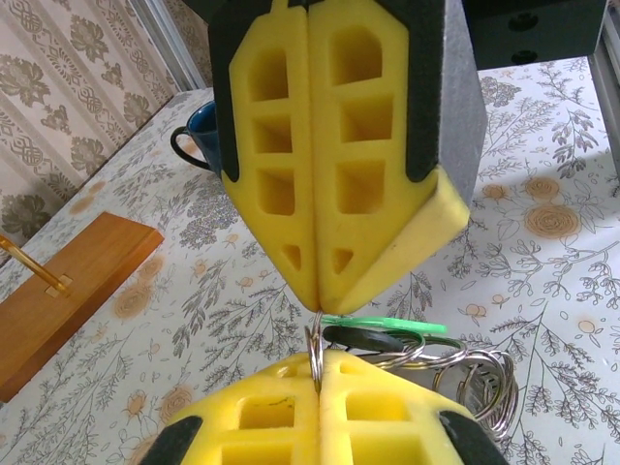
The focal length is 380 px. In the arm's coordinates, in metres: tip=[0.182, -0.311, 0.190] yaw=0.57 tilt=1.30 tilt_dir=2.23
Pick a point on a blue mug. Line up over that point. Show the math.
Blue mug: pixel (205, 113)
Going straight down, the gripper lands: below the image
Gap right in the image ≈ -0.163 m
Gap up in the image ≈ 0.398 m
Image right, in the arm's axes = (cos(yaw), sin(yaw)) = (cos(0.57), sin(0.57)) = (0.842, 0.540)
Image up, in the arm's axes = (-sin(yaw), cos(yaw)) = (-0.540, 0.842)
Move = gap right · image right + gap up · image up = -0.163 · (0.842, 0.540) + 0.398 · (-0.540, 0.842) = (-0.352, 0.247) m
New position = tip + move = (0.182, -0.311) + (-0.352, 0.247) = (-0.170, -0.064) m
Distance to move = √((-0.352)² + 0.247²) = 0.430 m
Lined up already (within 0.02 m)? 0.430 ≥ 0.02, so no
